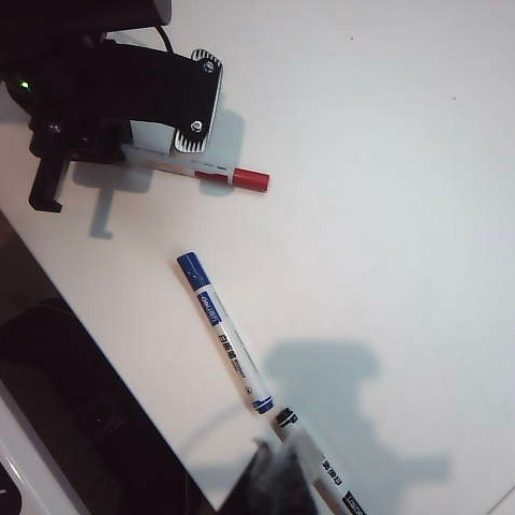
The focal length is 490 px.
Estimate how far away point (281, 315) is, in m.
0.418
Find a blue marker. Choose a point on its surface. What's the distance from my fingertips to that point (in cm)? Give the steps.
Where the fingertips would meet: at (279, 445), depth ≈ 9.6 cm
Blue marker: at (255, 391), depth ≈ 38.8 cm
Forward = object depth - fingertip depth = 38.8 - 9.6 = 29.2 cm
Right of the fingertips ≈ -4.6 cm
Down from the fingertips ≈ 7.0 cm
Distance = sqrt(forward^2 + right^2 + down^2) = sqrt(29.2^2 + (-4.6)^2 + 7.0^2) = 30.4 cm
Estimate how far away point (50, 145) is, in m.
0.318
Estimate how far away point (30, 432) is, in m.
0.387
